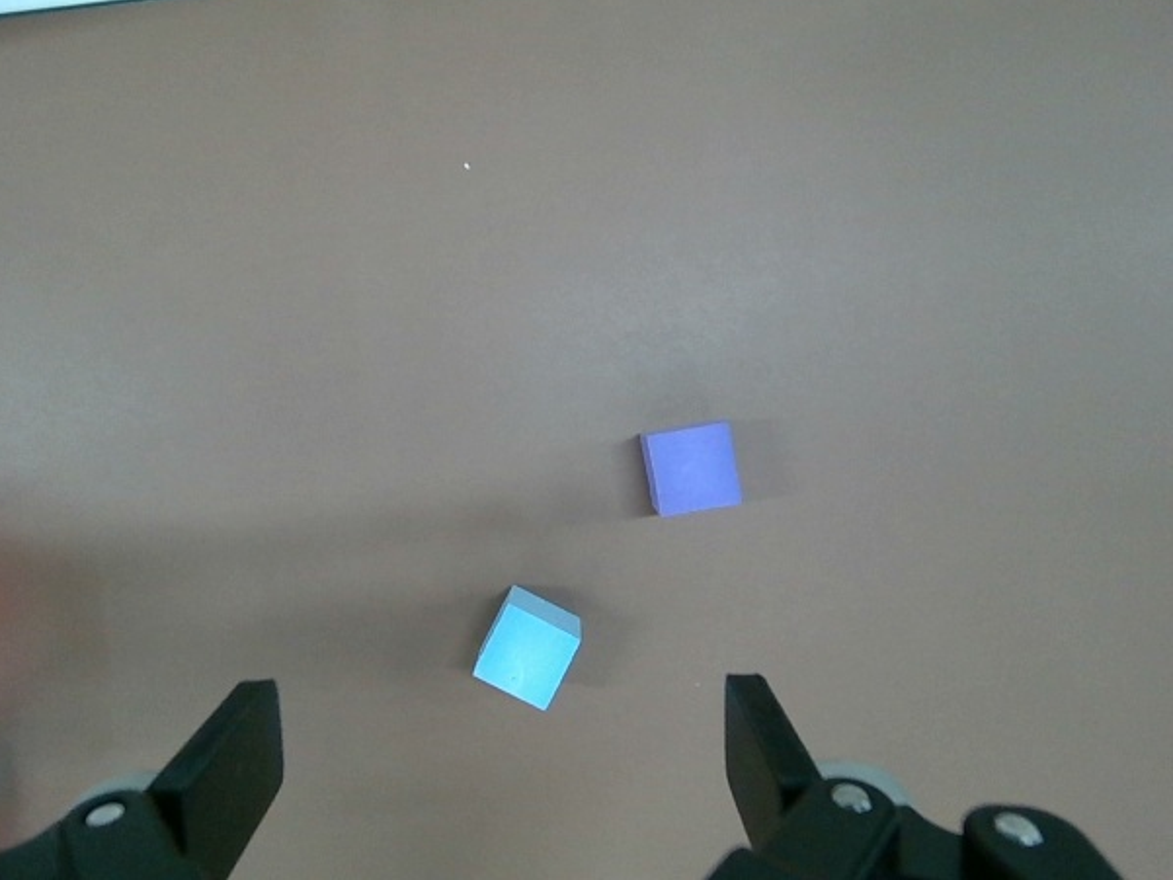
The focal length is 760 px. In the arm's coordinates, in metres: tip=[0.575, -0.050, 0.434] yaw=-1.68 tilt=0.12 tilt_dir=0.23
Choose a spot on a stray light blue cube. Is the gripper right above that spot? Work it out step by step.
Stray light blue cube: pixel (533, 640)
Spot straight below the gripper: (556, 487)
Offset right in the picture ≈ -0.016 m
Offset up in the picture ≈ -0.105 m
Picture right, in the arm's axes = (cos(yaw), sin(yaw)) = (cos(-1.68), sin(-1.68)) = (-0.109, -0.994)
Picture up, in the arm's axes = (-sin(yaw), cos(yaw)) = (0.994, -0.109)
Move = offset right × picture right + offset up × picture up = -0.016 × (-0.109, -0.994) + (-0.105) × (0.994, -0.109) = (-0.103, 0.027) m
New position = tip + move = (0.575, -0.050) + (-0.103, 0.027) = (0.472, -0.023) m
Length of the move = √((-0.103)² + 0.027²) = 0.106 m
Lined up (within 0.02 m)? 0.106 ≥ 0.02, so no
